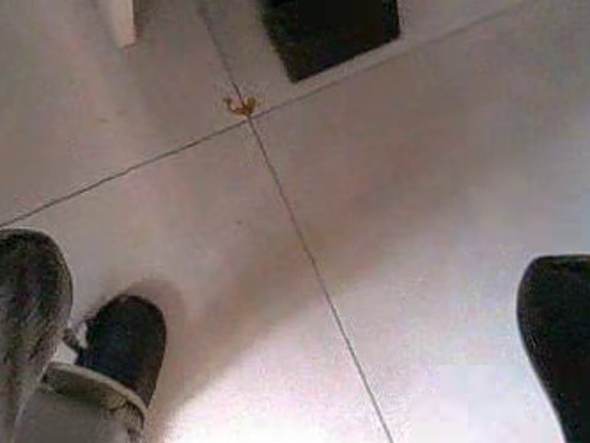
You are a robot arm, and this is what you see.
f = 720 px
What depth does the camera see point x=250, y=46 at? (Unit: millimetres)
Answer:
631 mm
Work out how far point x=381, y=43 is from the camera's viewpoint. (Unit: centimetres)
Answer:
65.3 cm
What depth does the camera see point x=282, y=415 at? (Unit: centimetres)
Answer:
63.6 cm
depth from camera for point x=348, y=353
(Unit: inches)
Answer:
25.5 in
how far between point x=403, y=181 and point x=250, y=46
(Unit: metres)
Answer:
0.184 m
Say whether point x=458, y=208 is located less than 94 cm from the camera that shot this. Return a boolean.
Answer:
true
